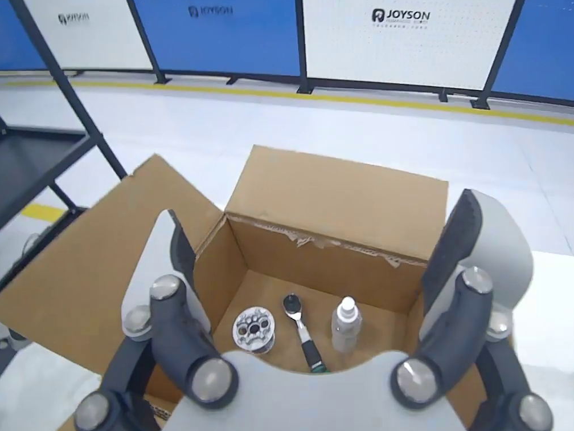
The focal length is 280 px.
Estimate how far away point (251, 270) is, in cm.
49.7
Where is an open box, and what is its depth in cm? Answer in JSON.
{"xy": [337, 273], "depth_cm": 41.1}
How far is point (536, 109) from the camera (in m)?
2.067
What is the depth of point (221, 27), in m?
2.047
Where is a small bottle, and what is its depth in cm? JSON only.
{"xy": [347, 324], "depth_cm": 34.0}
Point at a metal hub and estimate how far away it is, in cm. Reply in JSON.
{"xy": [251, 329], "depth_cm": 38.1}
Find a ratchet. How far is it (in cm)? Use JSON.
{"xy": [303, 329], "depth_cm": 40.7}
